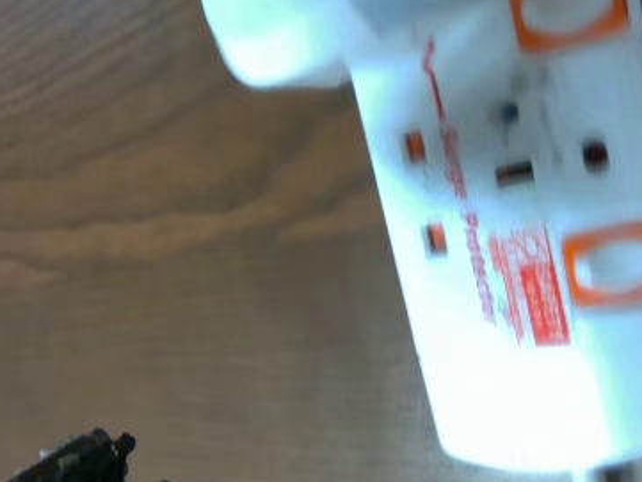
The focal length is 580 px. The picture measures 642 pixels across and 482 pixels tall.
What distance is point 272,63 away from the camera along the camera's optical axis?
0.390 feet

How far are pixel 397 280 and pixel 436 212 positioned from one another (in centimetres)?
4.6

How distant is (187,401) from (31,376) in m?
0.126

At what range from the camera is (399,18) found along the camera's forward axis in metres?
0.103

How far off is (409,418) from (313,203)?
7.6 centimetres

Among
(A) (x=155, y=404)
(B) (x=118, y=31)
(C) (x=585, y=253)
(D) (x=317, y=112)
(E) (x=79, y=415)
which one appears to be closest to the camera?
(C) (x=585, y=253)

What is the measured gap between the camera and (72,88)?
0.253m

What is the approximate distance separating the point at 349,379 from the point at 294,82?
0.351 feet

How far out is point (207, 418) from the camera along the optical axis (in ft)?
0.805

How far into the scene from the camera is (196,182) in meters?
0.220

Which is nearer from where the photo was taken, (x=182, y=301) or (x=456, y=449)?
(x=456, y=449)

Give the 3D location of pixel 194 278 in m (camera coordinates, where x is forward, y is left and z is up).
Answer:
(0.231, 0.048, -0.015)

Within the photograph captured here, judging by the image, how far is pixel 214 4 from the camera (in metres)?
0.122

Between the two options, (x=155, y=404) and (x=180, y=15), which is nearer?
(x=180, y=15)

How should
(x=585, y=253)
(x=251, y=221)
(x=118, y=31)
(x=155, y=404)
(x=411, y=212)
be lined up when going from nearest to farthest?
(x=585, y=253) < (x=411, y=212) < (x=251, y=221) < (x=118, y=31) < (x=155, y=404)

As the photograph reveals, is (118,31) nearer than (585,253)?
No

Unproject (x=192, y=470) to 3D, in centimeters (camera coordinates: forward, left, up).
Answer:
(25.9, 5.5, -10.1)

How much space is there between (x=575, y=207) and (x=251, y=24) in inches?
2.97

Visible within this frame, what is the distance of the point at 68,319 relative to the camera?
29.3 centimetres

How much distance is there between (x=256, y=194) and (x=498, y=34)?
0.108 metres

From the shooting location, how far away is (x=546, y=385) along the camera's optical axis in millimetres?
123

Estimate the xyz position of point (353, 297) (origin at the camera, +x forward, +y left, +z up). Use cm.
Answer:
(18.7, -1.1, -1.8)

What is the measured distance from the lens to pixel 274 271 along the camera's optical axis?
205mm
